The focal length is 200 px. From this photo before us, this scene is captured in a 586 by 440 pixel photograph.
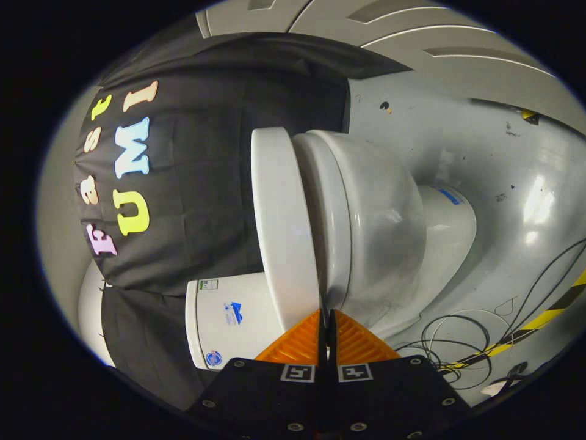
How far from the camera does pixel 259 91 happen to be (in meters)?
0.80

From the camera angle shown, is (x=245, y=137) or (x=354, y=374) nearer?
(x=354, y=374)

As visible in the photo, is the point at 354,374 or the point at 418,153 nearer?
the point at 354,374

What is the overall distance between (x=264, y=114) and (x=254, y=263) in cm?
96.1

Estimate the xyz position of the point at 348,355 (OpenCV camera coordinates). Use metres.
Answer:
(0.023, 0.077, 0.075)

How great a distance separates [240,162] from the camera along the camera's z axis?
3.132 ft

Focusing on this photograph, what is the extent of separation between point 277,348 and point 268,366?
2.3 cm

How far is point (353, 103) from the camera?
2.451 feet

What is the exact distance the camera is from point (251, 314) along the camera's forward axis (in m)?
0.47

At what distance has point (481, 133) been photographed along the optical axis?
252 millimetres

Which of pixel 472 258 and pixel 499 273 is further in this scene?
pixel 472 258

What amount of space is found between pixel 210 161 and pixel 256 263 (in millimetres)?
728

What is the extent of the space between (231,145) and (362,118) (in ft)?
2.05

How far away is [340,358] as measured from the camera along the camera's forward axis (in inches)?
2.90

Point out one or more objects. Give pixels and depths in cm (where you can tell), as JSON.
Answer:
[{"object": "grey floor", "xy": [533, 183]}, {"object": "bowl", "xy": [389, 226]}, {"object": "seat", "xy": [325, 208]}, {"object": "cistern", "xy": [231, 321], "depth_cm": 44.8}, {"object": "black cloth wall", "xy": [209, 183], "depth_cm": 97.9}, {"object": "toilet lid", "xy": [282, 226]}]

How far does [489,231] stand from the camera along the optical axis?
0.890 ft

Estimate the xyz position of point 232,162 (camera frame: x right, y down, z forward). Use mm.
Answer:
(-314, -327, 949)

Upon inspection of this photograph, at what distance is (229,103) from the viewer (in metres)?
0.81
